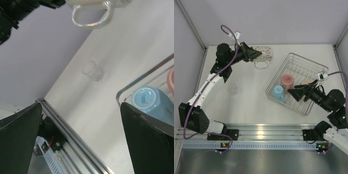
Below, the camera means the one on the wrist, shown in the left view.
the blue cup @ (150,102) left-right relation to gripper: Right
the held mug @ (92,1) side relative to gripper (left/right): Right
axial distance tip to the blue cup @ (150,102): 2.9in
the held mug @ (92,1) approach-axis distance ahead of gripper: 8.6in
